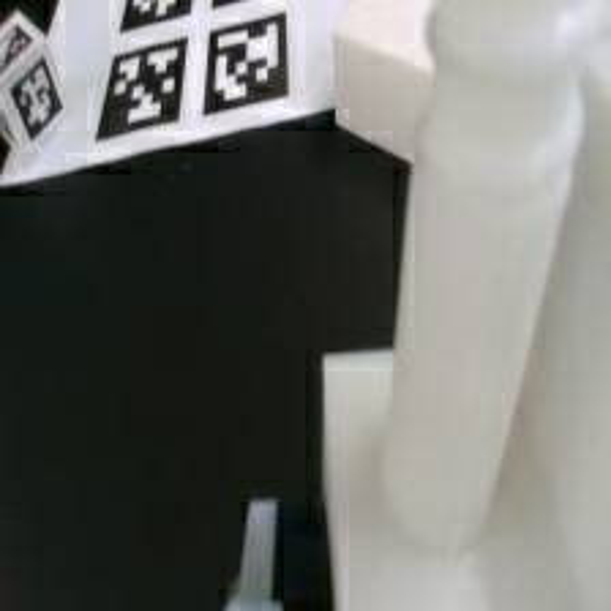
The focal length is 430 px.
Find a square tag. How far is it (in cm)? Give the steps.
Location: (246, 61)
Opposite edges: (208, 66), (285, 62)
Size in pixels = sqrt((285 - 208)**2 + (66 - 62)**2) = 77 px
True size ~ 4.6 cm
Depth = focal length * true size / size in pixels = 430 * 4.6 / 77 = 25.7 cm
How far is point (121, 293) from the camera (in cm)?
19.6
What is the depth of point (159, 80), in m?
0.255
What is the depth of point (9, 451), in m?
0.172
